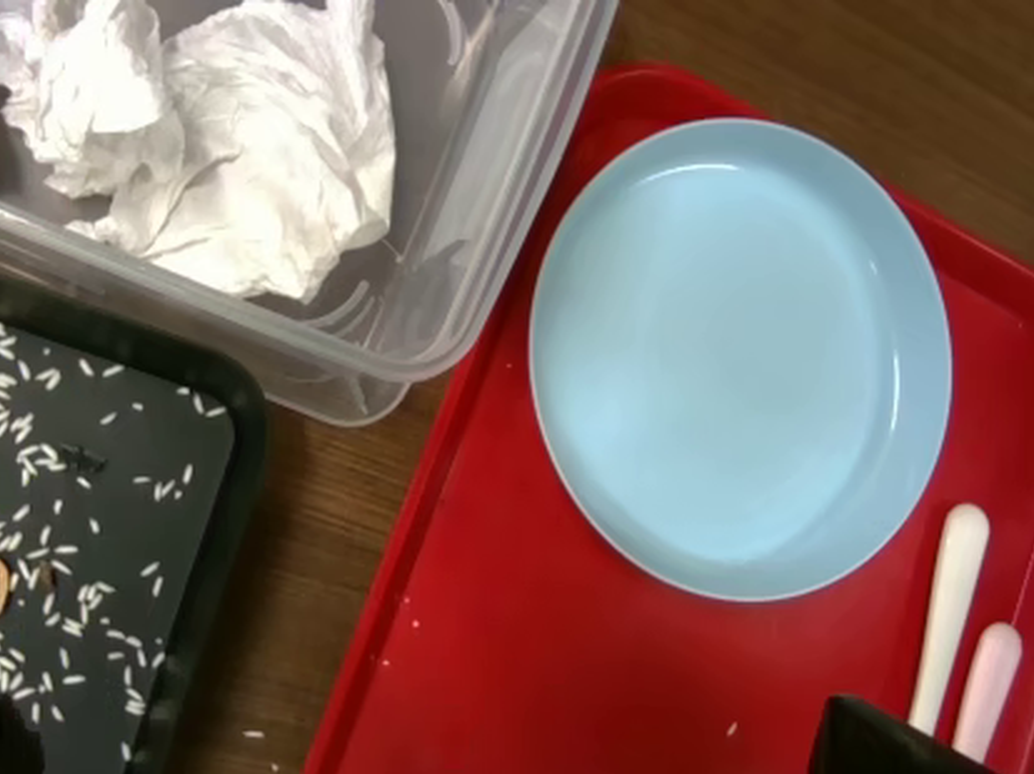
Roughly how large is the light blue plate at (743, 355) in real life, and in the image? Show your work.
Physical span ≈ 18.6 cm
Edges: (740, 121), (740, 600)
Span in pixels = 600 - 121 = 479 px
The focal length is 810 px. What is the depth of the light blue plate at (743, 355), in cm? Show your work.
Distance = focal length * physical span / span in pixels = 810 * 18.6 / 479 = 31.5 cm
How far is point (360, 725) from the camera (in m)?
0.29
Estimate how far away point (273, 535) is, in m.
0.28
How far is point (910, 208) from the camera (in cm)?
33.8
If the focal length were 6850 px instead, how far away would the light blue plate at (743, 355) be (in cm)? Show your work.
Distance = focal length * physical span / span in pixels = 6850 * 18.6 / 479 = 266.0 cm
